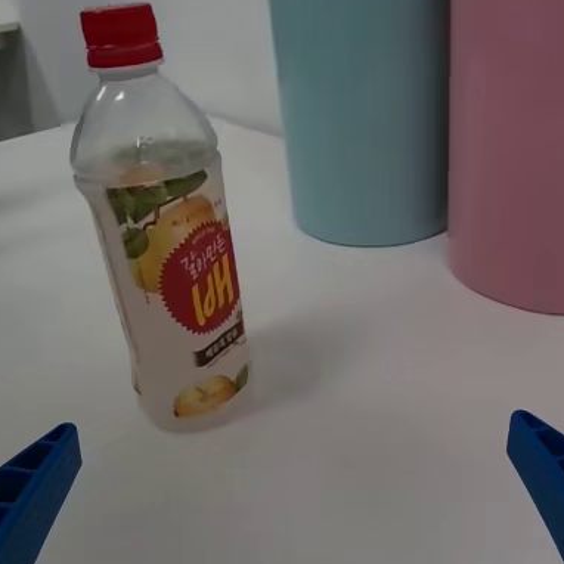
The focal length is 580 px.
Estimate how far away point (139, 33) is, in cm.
23.8
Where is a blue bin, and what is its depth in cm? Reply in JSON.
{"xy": [362, 56], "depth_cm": 41.0}
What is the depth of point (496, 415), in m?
0.306
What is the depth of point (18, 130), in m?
1.957
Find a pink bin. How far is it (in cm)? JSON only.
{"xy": [551, 149], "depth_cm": 33.4}
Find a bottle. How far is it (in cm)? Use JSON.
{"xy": [152, 182], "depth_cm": 25.0}
